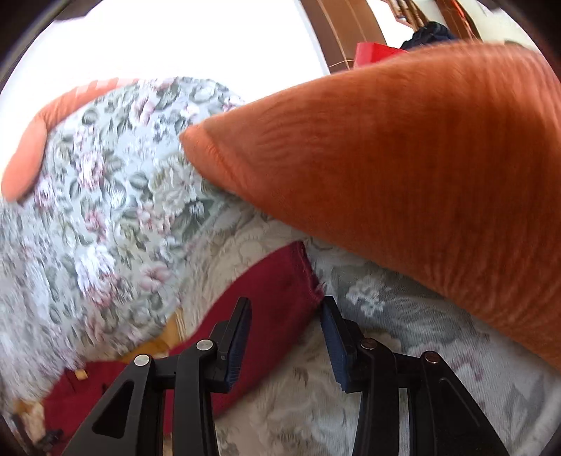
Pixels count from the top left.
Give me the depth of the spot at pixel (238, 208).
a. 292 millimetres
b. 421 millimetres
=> a. 292 millimetres
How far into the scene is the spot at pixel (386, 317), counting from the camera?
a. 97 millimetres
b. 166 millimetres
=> a. 97 millimetres
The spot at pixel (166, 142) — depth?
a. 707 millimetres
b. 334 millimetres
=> b. 334 millimetres
